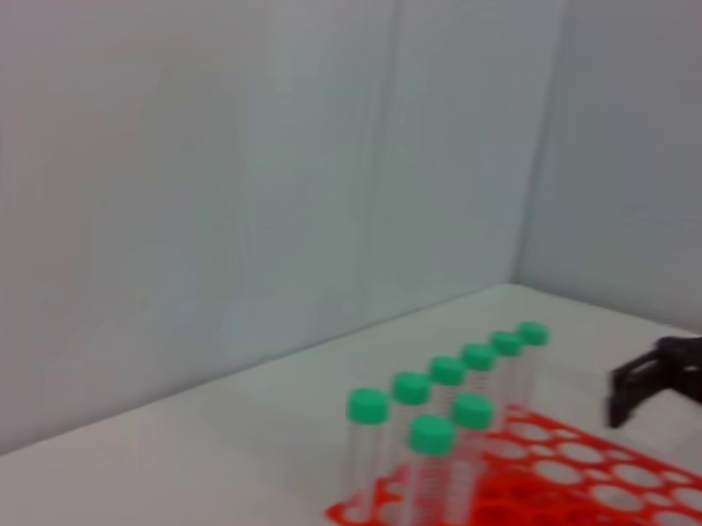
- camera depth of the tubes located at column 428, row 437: 33.0 cm
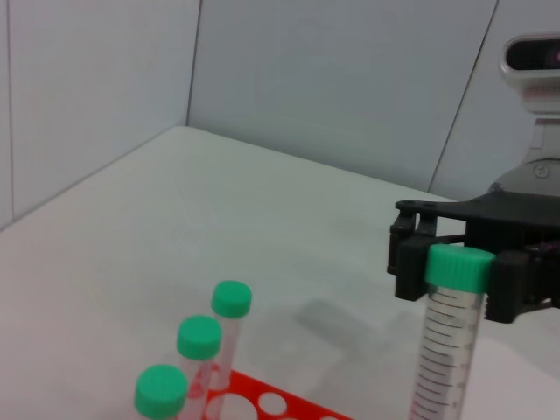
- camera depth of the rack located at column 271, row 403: 30.5 cm
